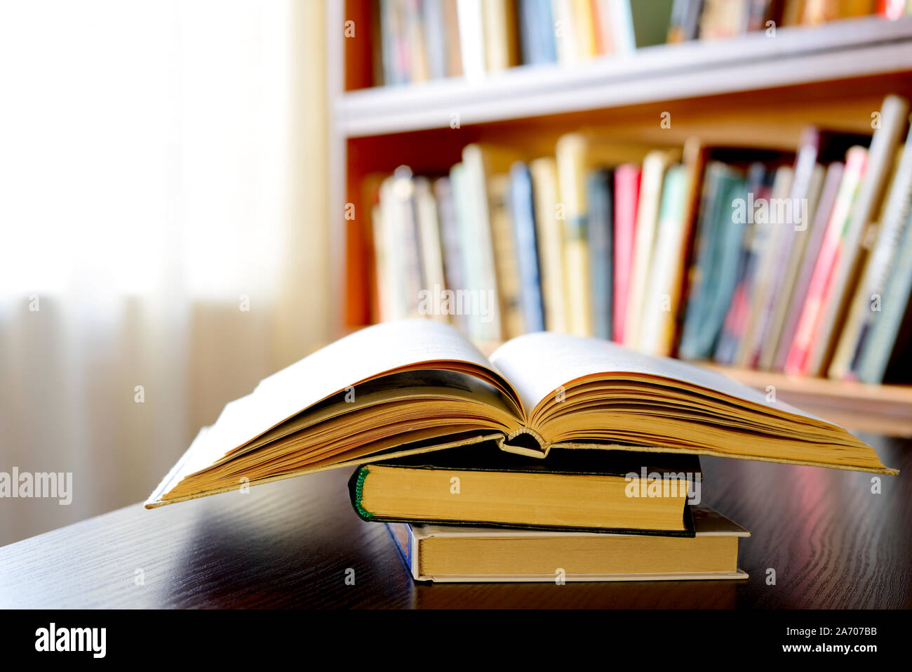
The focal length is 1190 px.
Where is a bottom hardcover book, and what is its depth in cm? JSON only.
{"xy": [570, 552], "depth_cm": 47.4}
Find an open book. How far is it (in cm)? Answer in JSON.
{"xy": [485, 406], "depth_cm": 46.3}
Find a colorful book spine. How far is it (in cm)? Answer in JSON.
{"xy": [826, 263], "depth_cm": 96.4}
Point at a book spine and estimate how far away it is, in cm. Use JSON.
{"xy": [786, 245], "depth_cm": 99.4}
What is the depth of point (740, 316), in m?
1.038
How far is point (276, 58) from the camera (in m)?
1.271
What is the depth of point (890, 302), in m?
0.915
